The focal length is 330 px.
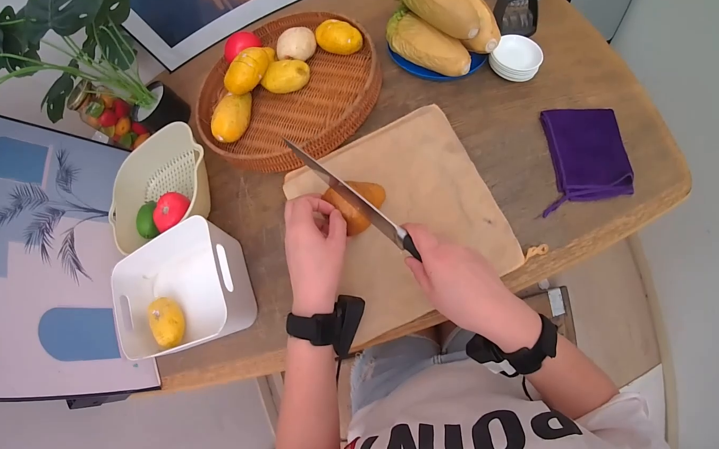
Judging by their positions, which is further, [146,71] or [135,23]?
[146,71]

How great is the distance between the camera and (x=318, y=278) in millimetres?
332

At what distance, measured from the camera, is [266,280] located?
48.1 centimetres

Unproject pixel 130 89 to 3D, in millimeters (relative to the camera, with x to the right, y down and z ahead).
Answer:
(-443, -270, 482)

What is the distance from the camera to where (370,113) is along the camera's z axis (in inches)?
20.17

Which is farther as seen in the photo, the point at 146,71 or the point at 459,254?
the point at 146,71

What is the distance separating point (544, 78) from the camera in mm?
470

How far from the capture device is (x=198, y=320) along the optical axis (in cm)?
46.3

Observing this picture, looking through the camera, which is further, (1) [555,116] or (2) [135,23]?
(2) [135,23]

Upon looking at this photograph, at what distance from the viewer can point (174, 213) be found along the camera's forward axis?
0.479 meters

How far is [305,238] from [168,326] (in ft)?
0.980

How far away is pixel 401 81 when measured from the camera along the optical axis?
51.9 cm

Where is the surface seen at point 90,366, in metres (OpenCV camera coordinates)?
(-0.468, 0.241, 0.382)

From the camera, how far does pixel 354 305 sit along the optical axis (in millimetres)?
381

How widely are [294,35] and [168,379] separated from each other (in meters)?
0.659

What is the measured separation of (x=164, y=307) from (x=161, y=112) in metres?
0.537

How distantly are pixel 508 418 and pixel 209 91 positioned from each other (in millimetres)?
712

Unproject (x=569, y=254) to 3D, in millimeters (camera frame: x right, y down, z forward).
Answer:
(302, 39, 399)

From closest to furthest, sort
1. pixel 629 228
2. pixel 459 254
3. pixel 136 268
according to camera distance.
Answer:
pixel 459 254, pixel 629 228, pixel 136 268

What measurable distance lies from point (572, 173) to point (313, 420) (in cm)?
47.9

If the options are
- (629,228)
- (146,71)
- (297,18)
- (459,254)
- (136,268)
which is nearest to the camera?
(459,254)

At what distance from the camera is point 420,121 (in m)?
0.463

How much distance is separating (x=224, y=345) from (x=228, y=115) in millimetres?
373
